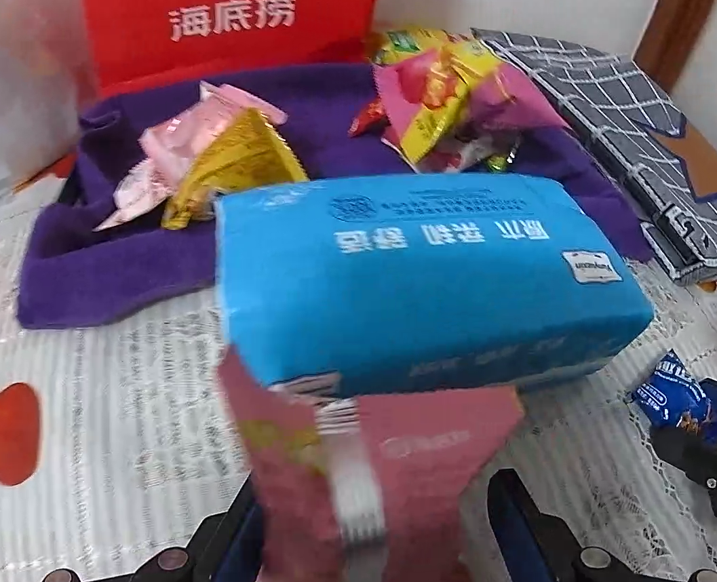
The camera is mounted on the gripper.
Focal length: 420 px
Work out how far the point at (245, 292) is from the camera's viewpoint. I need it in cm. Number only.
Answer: 11.7
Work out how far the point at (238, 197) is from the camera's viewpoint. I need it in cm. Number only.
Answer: 14.8
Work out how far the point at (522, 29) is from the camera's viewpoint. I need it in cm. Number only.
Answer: 43.2
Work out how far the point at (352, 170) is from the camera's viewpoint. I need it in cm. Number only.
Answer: 26.0
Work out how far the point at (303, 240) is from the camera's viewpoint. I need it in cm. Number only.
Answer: 12.9
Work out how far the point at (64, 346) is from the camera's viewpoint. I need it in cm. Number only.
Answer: 16.5
